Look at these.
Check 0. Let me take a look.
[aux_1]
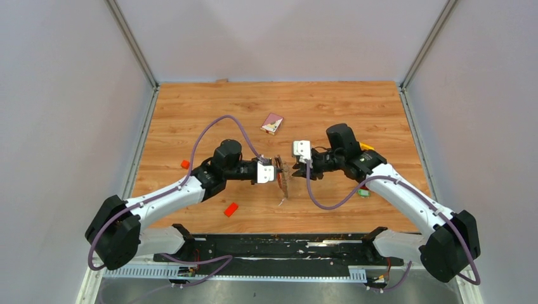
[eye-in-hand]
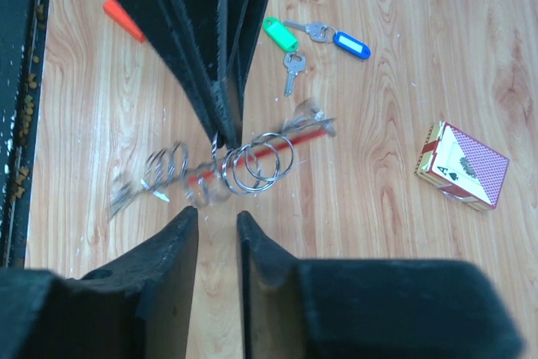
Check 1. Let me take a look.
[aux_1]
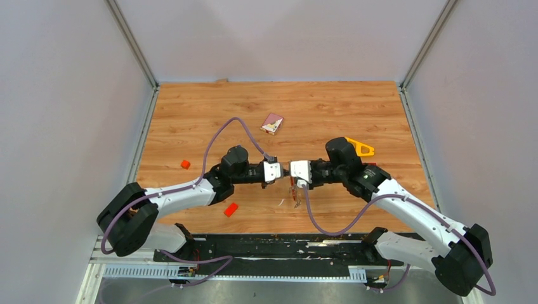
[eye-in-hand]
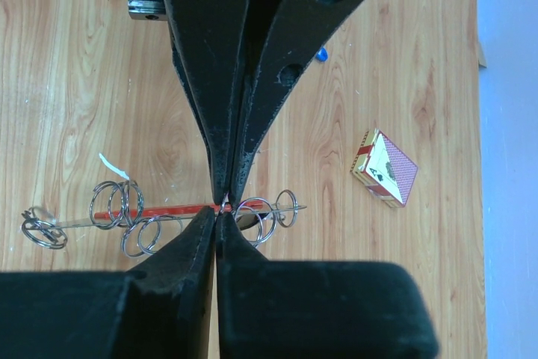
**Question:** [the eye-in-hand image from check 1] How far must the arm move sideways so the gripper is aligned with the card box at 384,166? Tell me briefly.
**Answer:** Roughly 8.1 inches to the right.

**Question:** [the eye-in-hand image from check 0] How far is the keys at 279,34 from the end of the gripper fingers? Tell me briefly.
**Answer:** It measures 11.0 inches.

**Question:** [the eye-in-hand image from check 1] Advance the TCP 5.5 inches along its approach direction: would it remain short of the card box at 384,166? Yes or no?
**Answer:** Yes

